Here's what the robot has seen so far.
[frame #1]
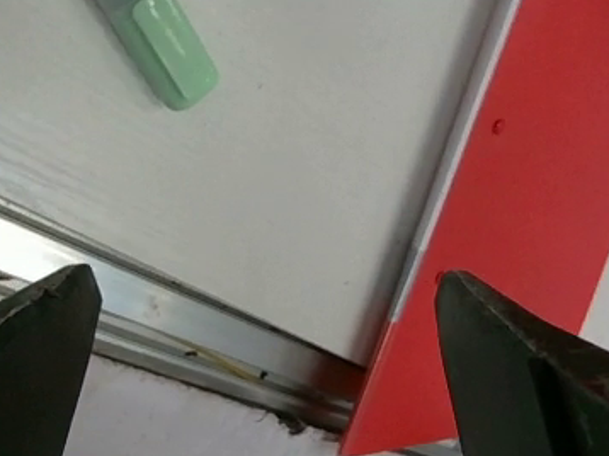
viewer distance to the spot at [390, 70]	31 cm
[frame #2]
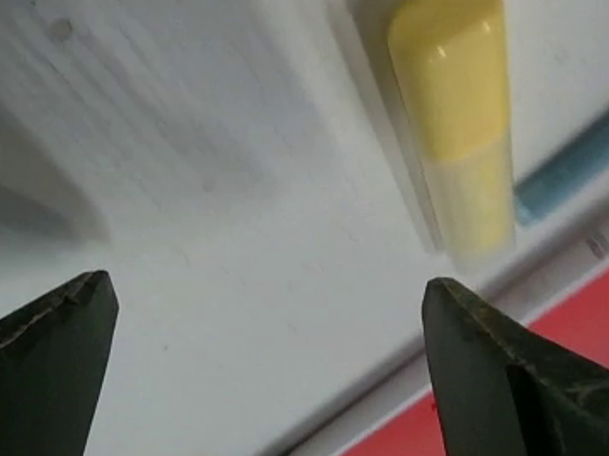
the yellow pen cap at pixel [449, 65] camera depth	13 cm
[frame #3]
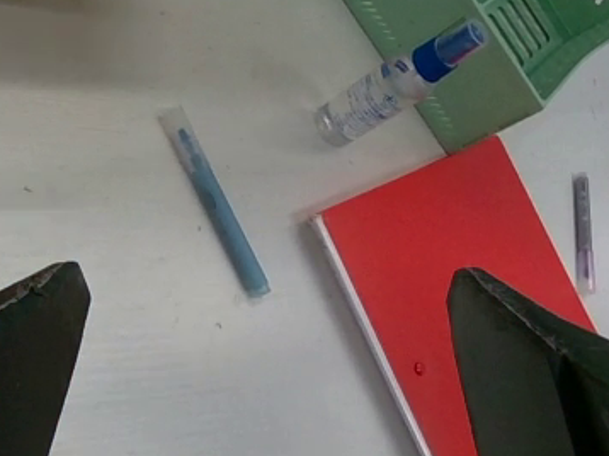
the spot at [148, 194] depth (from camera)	36 cm
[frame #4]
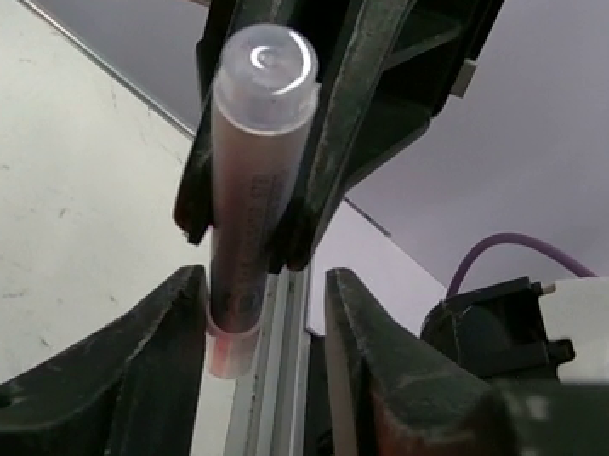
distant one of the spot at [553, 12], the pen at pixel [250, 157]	The spot at [553, 12]
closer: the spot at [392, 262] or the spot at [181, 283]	The spot at [181, 283]
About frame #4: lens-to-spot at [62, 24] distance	47 cm
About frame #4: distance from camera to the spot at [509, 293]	34 cm
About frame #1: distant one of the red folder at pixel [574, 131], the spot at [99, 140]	The red folder at pixel [574, 131]
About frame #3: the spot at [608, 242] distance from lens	63 cm
